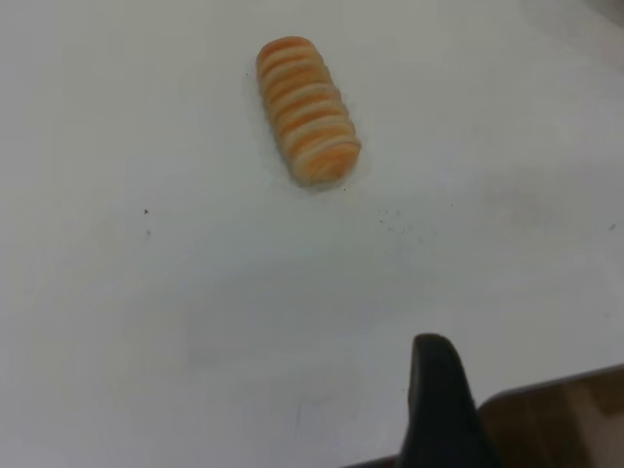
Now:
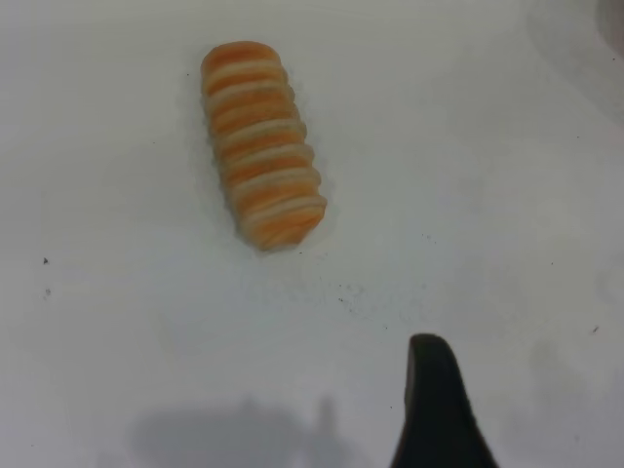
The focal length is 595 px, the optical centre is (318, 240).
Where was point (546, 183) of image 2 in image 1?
[548, 122]
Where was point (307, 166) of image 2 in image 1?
[342, 115]
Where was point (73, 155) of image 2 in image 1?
[166, 138]
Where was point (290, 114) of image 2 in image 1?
[325, 82]
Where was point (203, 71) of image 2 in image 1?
[257, 65]
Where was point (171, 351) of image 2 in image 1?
[248, 266]
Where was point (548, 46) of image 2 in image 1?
[538, 24]
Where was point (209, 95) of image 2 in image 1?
[262, 78]
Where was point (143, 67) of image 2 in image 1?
[214, 75]
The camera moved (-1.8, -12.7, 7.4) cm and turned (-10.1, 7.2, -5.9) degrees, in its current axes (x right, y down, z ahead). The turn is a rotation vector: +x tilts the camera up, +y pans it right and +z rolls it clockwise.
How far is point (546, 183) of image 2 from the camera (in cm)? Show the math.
In image 1: (548, 122)
Lens distortion: small
Without the rotation = (548, 122) rotated by (10.1, -7.2, 5.9) degrees = (491, 37)
Shift in y = 37 − 183 = -146 px
Pixels from centre = 37 − 240 = -203 px
Depth = (focal length × move down − pixels from centre × move ahead) / shift = (595 × (-12.7) − (-203) × 7.4) / (-146) = (-7556.5 − (-1502.2)) / (-146) = -6054.3 / (-146) = 41.5 cm
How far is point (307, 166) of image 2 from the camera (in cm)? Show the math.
In image 1: (342, 115)
Lens distortion: small
Without the rotation = (342, 115) rotated by (10.1, -7.2, 5.9) degrees = (285, -1)
Shift in y = -1 − 166 = -167 px
Pixels from centre = -1 − 240 = -241 px
Depth = (focal length × move down − pixels from centre × move ahead) / shift = (595 × (-12.7) − (-241) × 7.4) / (-167) = (-7556.5 − (-1783.4)) / (-167) = -5773.1 / (-167) = 34.6 cm
